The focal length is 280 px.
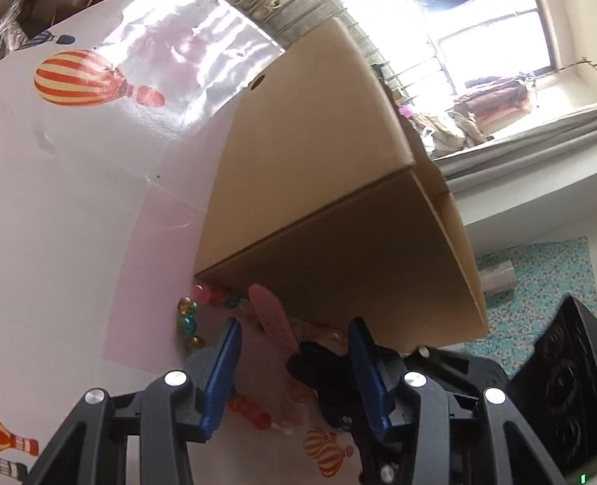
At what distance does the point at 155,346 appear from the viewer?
0.105 meters

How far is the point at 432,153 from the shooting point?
160.4 centimetres

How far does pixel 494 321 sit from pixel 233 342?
2.119 meters

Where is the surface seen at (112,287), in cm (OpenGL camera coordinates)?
(-7.9, -1.8, -10.0)

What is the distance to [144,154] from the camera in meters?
0.135

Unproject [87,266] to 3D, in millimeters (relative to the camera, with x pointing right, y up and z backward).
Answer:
(-88, -9, -93)

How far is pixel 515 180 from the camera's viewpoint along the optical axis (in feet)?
4.383

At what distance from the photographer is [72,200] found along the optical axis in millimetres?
95

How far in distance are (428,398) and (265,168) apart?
115mm

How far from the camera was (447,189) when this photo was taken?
0.362 meters

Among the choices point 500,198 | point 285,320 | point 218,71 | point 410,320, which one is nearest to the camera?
point 285,320

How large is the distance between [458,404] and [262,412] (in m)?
0.107

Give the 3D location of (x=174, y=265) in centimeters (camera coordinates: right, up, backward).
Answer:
(-6.1, -1.1, -12.9)

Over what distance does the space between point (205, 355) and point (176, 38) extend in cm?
26.0

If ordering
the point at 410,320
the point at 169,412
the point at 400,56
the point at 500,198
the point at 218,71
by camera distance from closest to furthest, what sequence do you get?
1. the point at 169,412
2. the point at 410,320
3. the point at 218,71
4. the point at 500,198
5. the point at 400,56

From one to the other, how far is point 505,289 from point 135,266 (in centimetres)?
210.7

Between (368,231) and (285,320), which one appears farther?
(285,320)

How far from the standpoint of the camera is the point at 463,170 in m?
1.513

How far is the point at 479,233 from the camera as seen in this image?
1.561 m

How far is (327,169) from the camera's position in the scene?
9.8 centimetres

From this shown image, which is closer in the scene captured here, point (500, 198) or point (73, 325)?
point (73, 325)

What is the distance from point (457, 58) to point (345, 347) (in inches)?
108.50

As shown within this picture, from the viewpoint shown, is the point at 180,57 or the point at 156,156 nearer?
the point at 156,156
